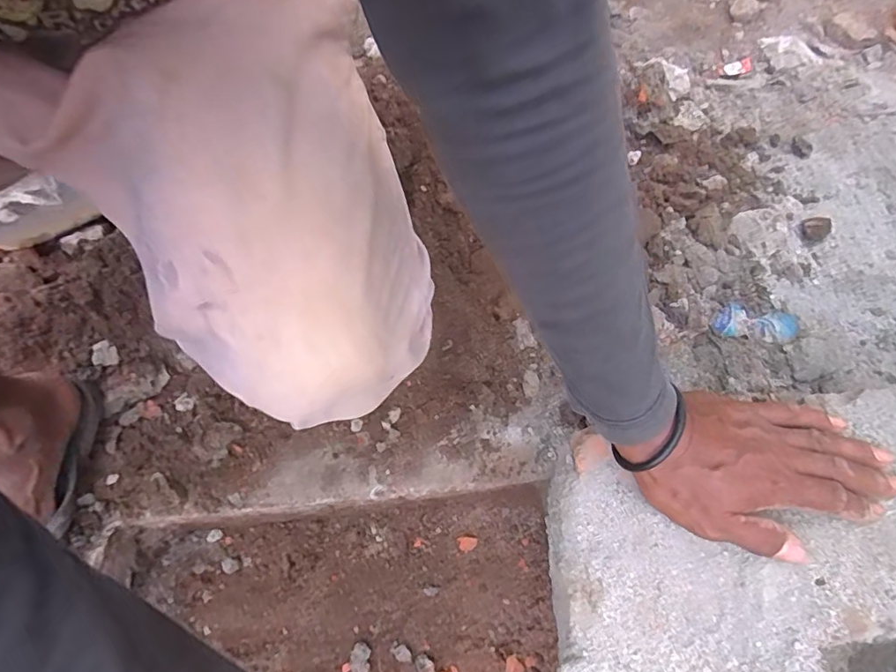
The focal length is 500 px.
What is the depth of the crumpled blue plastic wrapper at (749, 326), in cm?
54.5
